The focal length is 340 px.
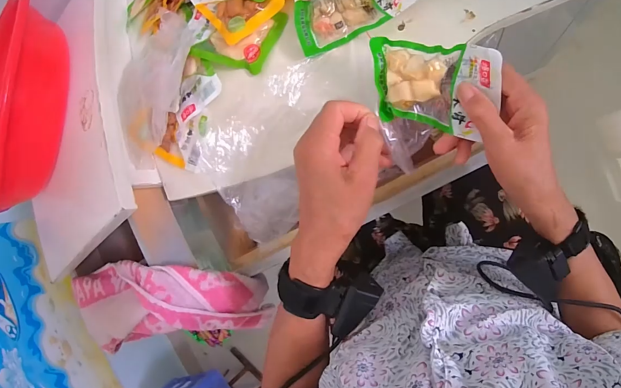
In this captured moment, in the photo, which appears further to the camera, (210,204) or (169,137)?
(210,204)

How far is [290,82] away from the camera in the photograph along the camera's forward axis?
1.093ft

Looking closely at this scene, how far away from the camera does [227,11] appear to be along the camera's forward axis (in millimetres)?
351

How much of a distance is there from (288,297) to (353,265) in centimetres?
21.8

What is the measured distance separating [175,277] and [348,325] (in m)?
0.21

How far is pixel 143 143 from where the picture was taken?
1.407 ft

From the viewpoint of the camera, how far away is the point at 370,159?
269 mm

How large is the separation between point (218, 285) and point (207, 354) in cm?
121.4

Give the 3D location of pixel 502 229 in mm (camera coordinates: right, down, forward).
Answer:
(259, 51, 406)

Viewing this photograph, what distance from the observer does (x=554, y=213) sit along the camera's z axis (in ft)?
0.74

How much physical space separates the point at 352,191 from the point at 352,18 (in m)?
0.18

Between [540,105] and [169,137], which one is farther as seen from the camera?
[169,137]

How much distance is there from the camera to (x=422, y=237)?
0.51 m

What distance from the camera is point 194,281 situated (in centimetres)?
38.8

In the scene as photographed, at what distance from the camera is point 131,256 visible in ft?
1.77

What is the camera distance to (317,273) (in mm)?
286

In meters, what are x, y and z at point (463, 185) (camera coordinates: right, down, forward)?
(0.213, -0.011, 0.437)

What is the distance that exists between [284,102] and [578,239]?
0.32 metres

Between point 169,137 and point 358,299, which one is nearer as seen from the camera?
point 358,299

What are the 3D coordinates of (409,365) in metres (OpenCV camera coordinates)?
(0.075, 0.144, 0.246)

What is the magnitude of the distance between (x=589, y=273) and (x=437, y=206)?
269mm

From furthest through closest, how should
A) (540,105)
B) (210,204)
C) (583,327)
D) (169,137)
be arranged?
(210,204) > (169,137) > (583,327) > (540,105)

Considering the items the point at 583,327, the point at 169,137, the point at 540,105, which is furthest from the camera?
the point at 169,137
